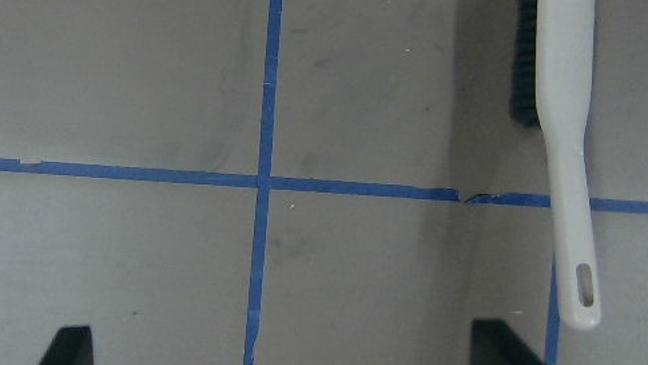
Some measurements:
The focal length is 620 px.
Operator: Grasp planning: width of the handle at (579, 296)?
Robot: 0.024 meters
